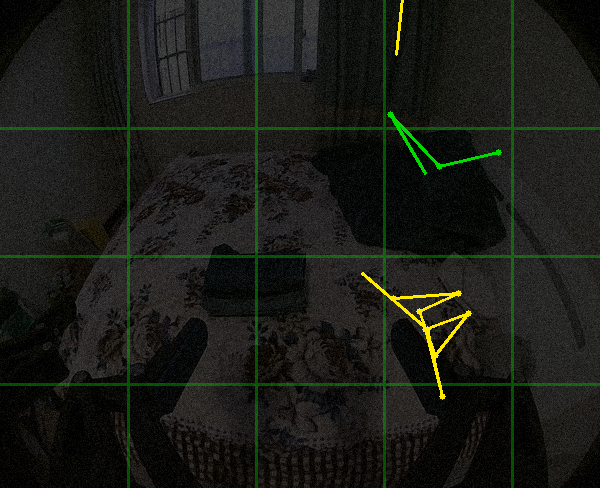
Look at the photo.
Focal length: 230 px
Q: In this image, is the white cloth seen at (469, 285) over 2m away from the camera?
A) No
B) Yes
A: A
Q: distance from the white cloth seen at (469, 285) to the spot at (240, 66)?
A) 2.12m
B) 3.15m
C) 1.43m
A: A
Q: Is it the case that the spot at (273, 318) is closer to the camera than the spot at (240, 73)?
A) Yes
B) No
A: A
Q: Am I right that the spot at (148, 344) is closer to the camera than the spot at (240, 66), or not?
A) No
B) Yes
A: B
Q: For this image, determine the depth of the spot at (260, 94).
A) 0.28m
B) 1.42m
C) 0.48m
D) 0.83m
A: B
